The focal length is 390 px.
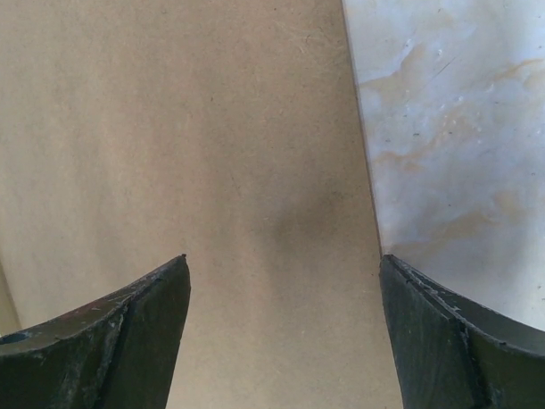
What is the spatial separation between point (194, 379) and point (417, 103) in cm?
19.0

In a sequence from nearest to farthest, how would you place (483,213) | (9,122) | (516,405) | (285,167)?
(516,405) → (483,213) → (285,167) → (9,122)

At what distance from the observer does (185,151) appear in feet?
0.616

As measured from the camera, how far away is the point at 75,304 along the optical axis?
26.9 centimetres

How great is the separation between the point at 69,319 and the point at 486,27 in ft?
0.461

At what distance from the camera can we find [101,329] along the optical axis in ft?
0.271

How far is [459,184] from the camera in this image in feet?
0.422

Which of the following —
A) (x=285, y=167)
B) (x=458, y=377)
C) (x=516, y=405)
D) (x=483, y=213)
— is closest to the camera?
(x=516, y=405)

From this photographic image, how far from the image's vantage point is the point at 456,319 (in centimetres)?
8.4

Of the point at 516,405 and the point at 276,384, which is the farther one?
the point at 276,384

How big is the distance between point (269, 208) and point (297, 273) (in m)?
0.031

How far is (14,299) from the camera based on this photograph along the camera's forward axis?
313 millimetres

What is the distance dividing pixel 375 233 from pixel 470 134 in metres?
0.049

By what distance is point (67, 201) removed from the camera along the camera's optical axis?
0.809 feet

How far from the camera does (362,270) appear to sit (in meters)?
0.154

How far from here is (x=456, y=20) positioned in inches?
4.69

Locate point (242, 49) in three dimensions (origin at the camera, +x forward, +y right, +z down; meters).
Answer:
(0.160, -0.012, -0.064)

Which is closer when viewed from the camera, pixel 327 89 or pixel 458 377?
pixel 458 377

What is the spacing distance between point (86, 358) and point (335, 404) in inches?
5.33

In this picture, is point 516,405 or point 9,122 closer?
point 516,405

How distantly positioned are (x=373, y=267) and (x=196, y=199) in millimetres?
91

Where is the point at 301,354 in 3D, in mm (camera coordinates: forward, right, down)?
(179, 14, 70)

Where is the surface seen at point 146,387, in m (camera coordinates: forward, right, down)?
(0.106, -0.034, 0.050)
